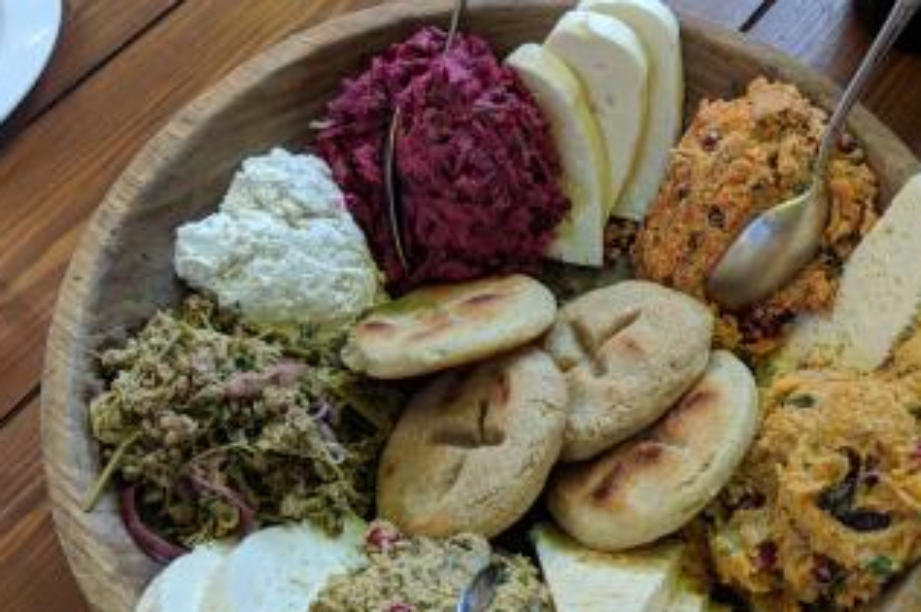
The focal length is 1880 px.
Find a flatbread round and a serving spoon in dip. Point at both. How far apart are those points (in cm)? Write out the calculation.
Flatbread round: at (450, 327), depth ≈ 63.7 cm
Serving spoon in dip: at (459, 1), depth ≈ 68.8 cm
Gap in the image plane ≈ 12.0 cm
Depth gap = 68.8 − 63.7 = 5.1 cm
Straight-line distance = √(gap in the image plane² + depth gap²) = √(12.0² + 5.1²) = 13.0 cm
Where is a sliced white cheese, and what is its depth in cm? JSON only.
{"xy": [657, 88], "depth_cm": 68.9}
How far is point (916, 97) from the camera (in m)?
0.765
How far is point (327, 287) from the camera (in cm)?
65.4
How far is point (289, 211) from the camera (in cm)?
66.0
